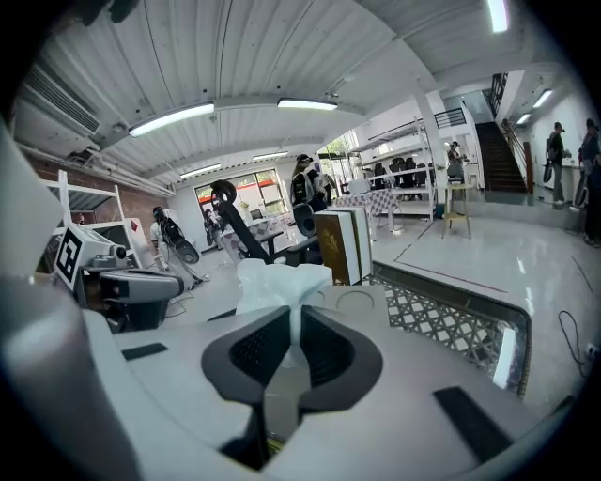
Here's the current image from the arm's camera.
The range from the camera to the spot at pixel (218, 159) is eleven feet.
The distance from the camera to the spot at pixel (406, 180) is nine feet.
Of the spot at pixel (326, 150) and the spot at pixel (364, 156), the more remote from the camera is the spot at pixel (326, 150).
